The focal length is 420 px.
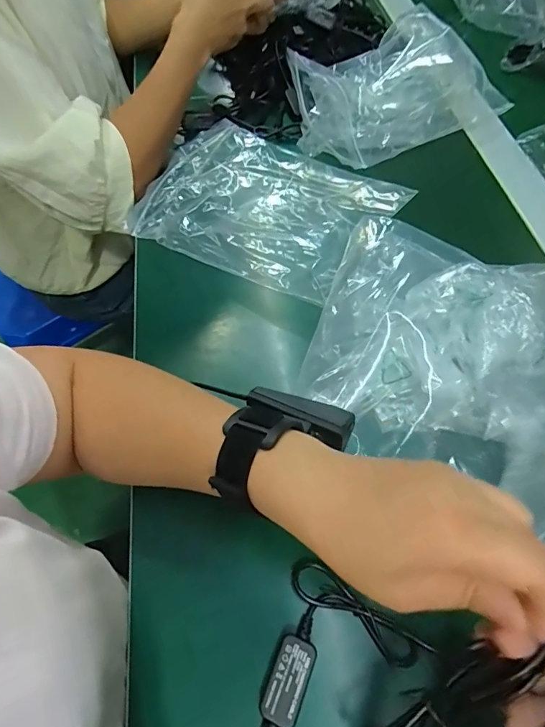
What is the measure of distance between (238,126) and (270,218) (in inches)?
5.65

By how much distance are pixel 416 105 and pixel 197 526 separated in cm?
51.7

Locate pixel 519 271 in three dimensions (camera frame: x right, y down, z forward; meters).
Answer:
(0.208, -0.077, 0.354)

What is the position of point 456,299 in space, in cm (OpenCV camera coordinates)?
(14.5, -5.1, 33.3)

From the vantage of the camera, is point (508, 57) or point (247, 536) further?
point (508, 57)

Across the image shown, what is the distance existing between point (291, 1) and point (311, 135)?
0.717 ft

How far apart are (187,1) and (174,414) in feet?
1.538

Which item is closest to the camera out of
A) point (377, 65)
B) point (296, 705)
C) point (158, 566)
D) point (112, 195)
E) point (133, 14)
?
point (296, 705)

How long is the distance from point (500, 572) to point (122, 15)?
29.41 inches

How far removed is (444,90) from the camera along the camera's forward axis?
49.2 cm

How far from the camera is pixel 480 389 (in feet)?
1.001

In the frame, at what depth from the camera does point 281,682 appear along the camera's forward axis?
24.1cm

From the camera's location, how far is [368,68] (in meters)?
0.514

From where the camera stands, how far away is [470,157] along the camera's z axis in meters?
0.523

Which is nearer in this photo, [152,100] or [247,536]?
[247,536]

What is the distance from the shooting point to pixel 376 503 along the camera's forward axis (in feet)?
0.595

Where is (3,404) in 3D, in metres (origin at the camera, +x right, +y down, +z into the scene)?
(-0.142, 0.021, 0.219)

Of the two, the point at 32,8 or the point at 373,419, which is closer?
the point at 373,419

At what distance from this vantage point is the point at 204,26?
45.3 cm

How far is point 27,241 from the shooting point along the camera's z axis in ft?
1.776

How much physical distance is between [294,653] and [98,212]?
41.4cm

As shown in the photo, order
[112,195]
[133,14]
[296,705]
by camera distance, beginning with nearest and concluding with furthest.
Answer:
[296,705]
[112,195]
[133,14]

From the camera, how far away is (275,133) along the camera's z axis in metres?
0.501
